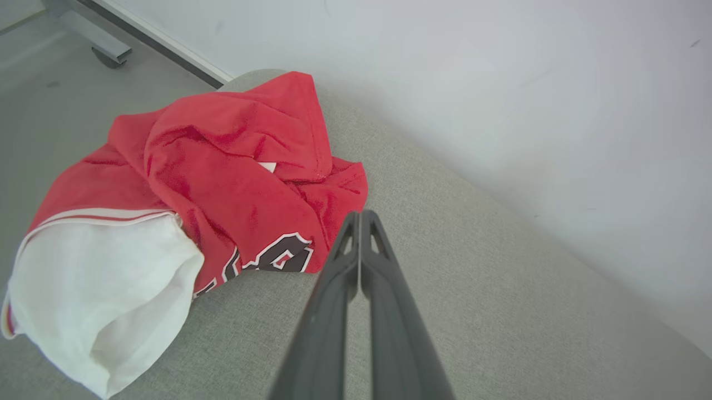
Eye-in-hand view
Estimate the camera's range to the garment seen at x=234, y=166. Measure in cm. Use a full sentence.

The distance between the camera and the garment seen at x=234, y=166 comes out to 27.1cm.

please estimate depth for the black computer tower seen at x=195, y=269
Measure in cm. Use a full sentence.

I don't see any black computer tower in this image.

